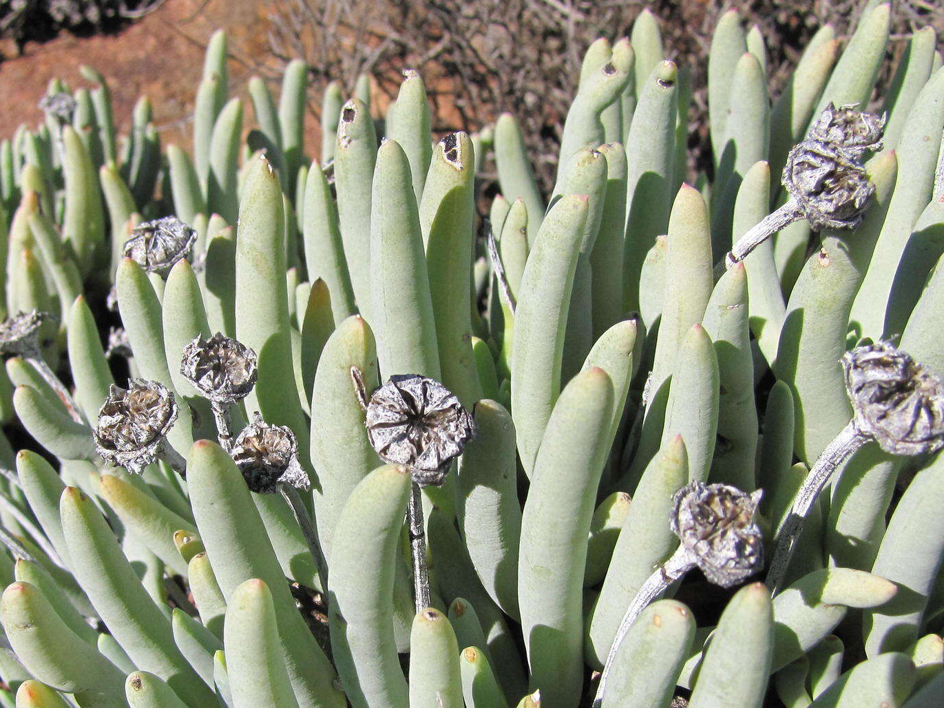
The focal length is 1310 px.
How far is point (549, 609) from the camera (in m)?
0.19
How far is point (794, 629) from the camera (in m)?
0.18
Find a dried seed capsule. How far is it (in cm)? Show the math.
Pixel: (897, 399)
Edge pixels: (850, 350), (939, 448)
Span in the image = sqrt((939 - 850)**2 + (448 - 350)**2) = 132 px
Real span ~ 1.7 cm
Depth = focal length * real span / span in the image = 1310 * 1.7 / 132 = 16.9 cm
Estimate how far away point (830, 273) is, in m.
0.19
